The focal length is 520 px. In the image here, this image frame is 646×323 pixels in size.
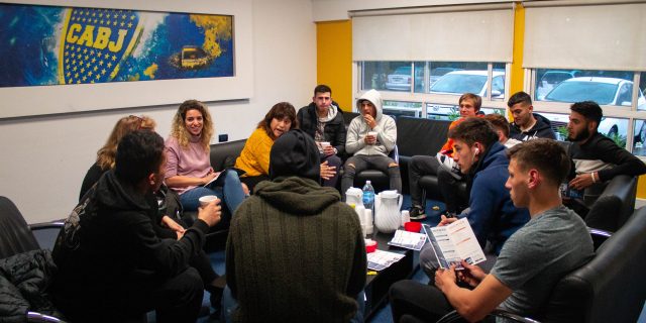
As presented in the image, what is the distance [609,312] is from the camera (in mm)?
1842

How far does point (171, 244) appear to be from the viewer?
226cm

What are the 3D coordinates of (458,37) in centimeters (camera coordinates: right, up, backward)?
(152, 138, -580)

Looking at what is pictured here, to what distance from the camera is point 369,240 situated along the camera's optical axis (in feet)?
9.84

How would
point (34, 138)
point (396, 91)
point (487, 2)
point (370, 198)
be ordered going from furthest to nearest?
point (396, 91) → point (487, 2) → point (34, 138) → point (370, 198)

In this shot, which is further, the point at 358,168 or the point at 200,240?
the point at 358,168

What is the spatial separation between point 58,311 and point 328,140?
3681 mm

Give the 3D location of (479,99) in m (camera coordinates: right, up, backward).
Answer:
(1.44, 0.57, -4.76)

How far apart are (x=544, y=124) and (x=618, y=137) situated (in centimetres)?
115

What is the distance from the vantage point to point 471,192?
259 centimetres

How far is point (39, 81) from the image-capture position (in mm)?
4508

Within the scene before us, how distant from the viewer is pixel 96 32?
4812 millimetres

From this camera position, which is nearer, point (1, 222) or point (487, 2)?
point (1, 222)

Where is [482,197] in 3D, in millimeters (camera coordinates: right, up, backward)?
(774, -173, -2510)

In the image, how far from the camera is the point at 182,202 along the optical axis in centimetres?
386

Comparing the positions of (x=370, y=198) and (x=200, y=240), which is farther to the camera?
(x=370, y=198)

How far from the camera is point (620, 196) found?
3.21 metres

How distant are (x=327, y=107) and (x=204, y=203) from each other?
2664 millimetres

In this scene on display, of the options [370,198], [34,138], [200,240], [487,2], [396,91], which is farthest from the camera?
[396,91]

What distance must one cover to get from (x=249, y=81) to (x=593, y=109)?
3.85 m

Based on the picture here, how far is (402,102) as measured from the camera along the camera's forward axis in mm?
6625

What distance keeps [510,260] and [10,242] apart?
229 cm

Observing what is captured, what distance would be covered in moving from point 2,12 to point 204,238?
3141mm
